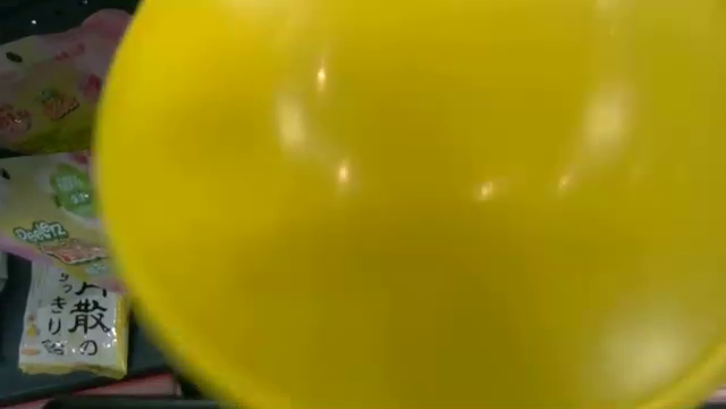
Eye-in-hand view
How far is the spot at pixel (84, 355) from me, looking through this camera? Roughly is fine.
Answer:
Around 0.38 m.
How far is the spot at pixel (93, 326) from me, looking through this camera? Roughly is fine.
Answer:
Around 0.38 m.
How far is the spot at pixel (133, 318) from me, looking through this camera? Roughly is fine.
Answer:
Around 0.39 m.
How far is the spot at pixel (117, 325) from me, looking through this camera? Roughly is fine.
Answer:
Around 0.38 m.
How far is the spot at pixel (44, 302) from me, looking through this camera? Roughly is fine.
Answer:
Around 0.39 m.
